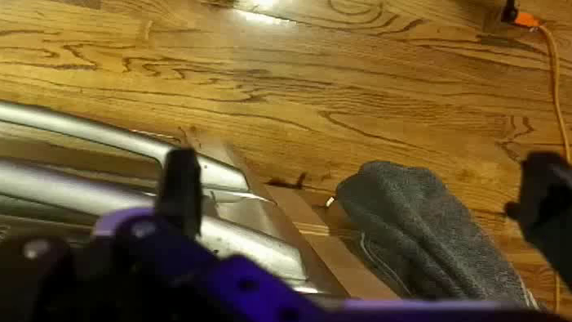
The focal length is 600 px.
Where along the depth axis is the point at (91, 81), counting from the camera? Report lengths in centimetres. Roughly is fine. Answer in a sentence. The camera sees the point at (91, 81) at a depth of 121 centimetres.
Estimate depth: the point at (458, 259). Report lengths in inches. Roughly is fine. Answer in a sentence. Relative to the camera, the point at (458, 259) sits at a depth of 26 inches.
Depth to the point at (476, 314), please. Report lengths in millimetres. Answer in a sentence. The point at (476, 314) sits 99 millimetres from the camera.
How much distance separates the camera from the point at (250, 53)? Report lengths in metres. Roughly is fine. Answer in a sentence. The z-distance from the camera to the point at (250, 53) is 1.28 metres.
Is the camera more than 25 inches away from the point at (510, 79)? yes
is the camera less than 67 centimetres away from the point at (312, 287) yes
